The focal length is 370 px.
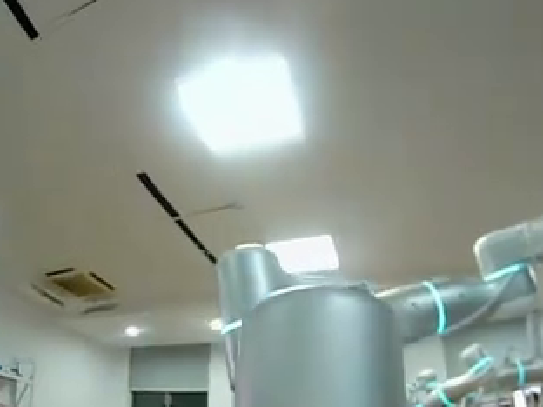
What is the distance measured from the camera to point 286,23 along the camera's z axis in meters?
1.70

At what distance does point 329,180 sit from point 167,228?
142.1 centimetres

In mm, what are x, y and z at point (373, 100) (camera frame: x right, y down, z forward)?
(568, -630, 2062)

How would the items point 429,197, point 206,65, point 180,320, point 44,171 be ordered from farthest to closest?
point 180,320 → point 429,197 → point 44,171 → point 206,65

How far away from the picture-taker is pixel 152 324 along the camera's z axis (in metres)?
4.81

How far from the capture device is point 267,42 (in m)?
1.78

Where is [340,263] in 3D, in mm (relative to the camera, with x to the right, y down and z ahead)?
(687, 598, 3615)

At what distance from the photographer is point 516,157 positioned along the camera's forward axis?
2275 millimetres

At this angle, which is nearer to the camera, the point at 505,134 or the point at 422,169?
the point at 505,134

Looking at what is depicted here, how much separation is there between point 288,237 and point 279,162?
94.2 centimetres

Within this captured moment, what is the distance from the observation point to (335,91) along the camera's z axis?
2029 millimetres

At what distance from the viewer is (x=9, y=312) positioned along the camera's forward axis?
3.89m

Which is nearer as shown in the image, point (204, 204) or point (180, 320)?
point (204, 204)

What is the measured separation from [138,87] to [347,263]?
8.510 ft

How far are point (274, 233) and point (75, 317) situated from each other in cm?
344.3

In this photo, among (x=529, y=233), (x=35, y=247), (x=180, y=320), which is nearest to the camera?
(x=529, y=233)

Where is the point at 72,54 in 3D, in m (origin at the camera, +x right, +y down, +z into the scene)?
(-1.096, -0.873, 1.701)

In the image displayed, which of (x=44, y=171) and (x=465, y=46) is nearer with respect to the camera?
(x=465, y=46)

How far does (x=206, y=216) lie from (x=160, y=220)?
1.290 ft

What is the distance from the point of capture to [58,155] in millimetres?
2293

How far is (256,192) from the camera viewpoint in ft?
9.03

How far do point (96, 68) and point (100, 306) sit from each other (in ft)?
11.71

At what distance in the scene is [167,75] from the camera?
191.6cm
